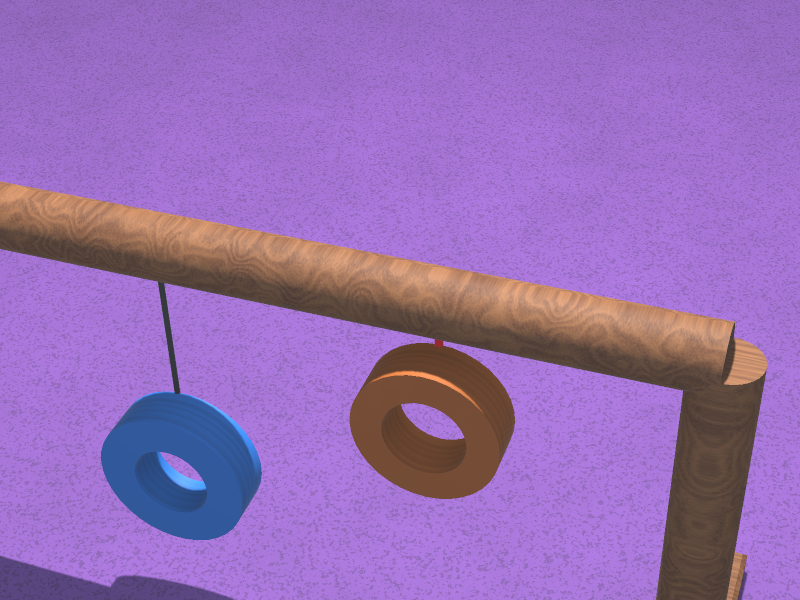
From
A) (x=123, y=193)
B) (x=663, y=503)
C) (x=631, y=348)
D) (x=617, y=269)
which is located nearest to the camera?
(x=631, y=348)

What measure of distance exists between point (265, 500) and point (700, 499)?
9.67 inches

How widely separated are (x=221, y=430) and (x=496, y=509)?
159 millimetres

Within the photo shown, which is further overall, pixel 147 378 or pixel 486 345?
pixel 147 378

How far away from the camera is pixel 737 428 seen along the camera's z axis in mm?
452

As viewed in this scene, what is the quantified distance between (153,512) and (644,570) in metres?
0.21

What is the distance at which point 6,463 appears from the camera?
0.68m

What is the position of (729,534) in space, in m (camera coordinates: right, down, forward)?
(0.115, 0.082, 0.484)

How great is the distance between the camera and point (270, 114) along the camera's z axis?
0.96 meters

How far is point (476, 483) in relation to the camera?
1.628ft

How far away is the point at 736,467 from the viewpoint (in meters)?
0.46

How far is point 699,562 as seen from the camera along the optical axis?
0.49 m

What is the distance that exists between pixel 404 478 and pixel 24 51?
65.5 centimetres

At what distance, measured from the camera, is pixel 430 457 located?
508 mm

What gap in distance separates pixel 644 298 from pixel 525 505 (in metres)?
0.18

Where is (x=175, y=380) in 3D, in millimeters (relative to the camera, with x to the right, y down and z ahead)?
(-88, 32, 548)

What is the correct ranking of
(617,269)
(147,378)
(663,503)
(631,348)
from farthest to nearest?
(617,269) > (147,378) > (663,503) > (631,348)

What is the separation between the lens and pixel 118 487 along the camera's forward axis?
1.868ft

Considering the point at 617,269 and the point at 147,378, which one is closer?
the point at 147,378

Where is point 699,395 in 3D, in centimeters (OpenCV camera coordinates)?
(9.7, 3.1, 44.9)

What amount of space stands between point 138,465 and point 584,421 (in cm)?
23.7

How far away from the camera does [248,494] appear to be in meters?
0.55
